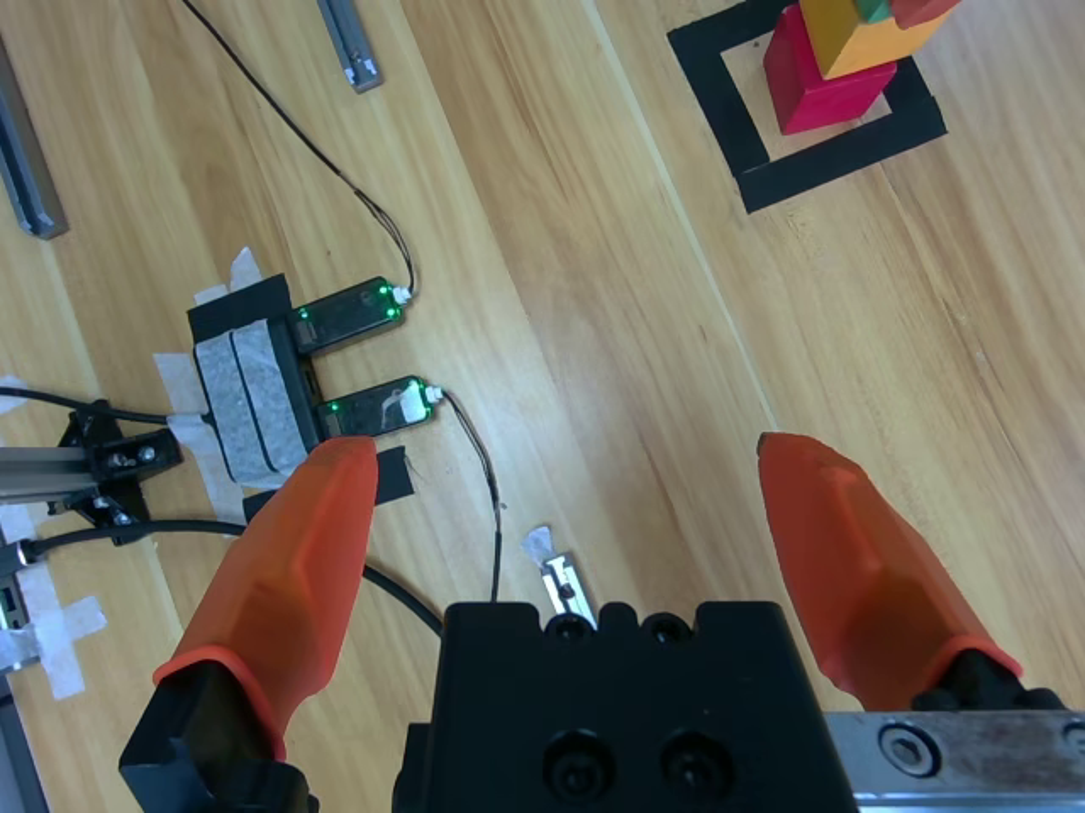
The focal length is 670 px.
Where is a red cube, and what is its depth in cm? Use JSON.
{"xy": [814, 77], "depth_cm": 28.2}
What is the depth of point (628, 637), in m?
0.078
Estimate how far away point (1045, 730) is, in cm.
7.4
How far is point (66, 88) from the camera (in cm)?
35.8
